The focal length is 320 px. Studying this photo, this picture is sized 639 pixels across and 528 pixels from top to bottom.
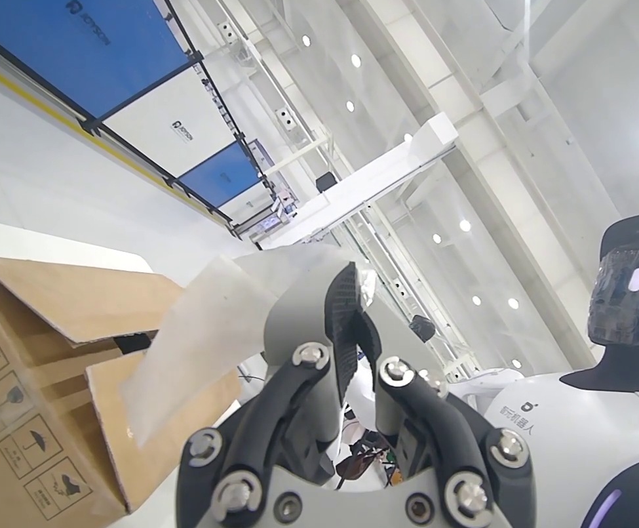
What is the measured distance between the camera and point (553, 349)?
16.097ft

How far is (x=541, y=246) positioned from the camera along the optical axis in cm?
413.9

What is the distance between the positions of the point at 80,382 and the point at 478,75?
516.3 centimetres

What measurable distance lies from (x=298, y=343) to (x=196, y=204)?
472.7 cm

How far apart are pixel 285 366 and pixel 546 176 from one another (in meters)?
5.086

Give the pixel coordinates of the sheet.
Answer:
[210,334]

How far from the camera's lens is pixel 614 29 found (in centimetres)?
249.6

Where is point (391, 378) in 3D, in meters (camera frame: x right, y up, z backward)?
(0.020, -0.032, -0.083)

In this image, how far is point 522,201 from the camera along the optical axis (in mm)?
4166

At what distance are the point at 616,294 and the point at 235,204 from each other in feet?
16.728

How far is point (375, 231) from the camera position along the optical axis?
6.809m

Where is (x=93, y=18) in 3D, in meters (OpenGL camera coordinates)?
(-1.441, 1.558, -2.099)

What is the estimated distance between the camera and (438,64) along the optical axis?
4.257 m

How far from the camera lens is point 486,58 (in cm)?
383.5

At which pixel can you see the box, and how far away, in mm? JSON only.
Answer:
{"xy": [25, 368], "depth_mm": 238}

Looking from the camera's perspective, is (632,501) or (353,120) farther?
(353,120)

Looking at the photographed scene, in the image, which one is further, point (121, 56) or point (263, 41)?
point (263, 41)

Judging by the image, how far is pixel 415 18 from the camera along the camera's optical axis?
428.7 cm

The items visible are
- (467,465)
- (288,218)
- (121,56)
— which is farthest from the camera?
(288,218)
